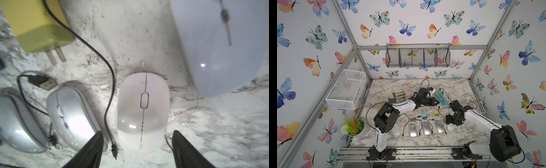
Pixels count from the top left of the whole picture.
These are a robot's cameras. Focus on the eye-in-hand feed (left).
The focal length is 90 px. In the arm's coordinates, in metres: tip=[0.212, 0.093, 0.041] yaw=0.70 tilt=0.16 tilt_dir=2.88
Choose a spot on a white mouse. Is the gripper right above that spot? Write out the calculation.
White mouse: pixel (143, 112)
Where the gripper would land: (136, 131)
Error right in the image ≈ 0.007 m
Error up in the image ≈ 0.020 m
Image right, in the arm's axes = (cos(yaw), sin(yaw)) = (cos(0.70), sin(0.70)) = (0.765, 0.644)
Image up, in the arm's axes = (-sin(yaw), cos(yaw)) = (-0.644, 0.765)
Move = error right · image right + error up · image up = 0.007 · (0.765, 0.644) + 0.020 · (-0.644, 0.765) = (-0.008, 0.020) m
Goal = tip + move = (0.212, 0.093) + (-0.008, 0.020) = (0.204, 0.113) m
Distance to move = √((-0.008)² + 0.020²) = 0.022 m
Lined up (within 0.02 m)? 0.022 ≥ 0.02, so no
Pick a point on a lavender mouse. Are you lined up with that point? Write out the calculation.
Lavender mouse: pixel (218, 50)
Where the gripper would land: (136, 131)
Error right in the image ≈ 0.065 m
Error up in the image ≈ 0.077 m
Image right, in the arm's axes = (cos(yaw), sin(yaw)) = (cos(0.70), sin(0.70)) = (0.765, 0.644)
Image up, in the arm's axes = (-sin(yaw), cos(yaw)) = (-0.644, 0.765)
Move = error right · image right + error up · image up = 0.065 · (0.765, 0.644) + 0.077 · (-0.644, 0.765) = (0.000, 0.101) m
Goal = tip + move = (0.212, 0.093) + (0.000, 0.101) = (0.212, 0.194) m
Distance to move = √(0.000² + 0.101²) = 0.101 m
Lined up (within 0.02 m)? 0.101 ≥ 0.02, so no
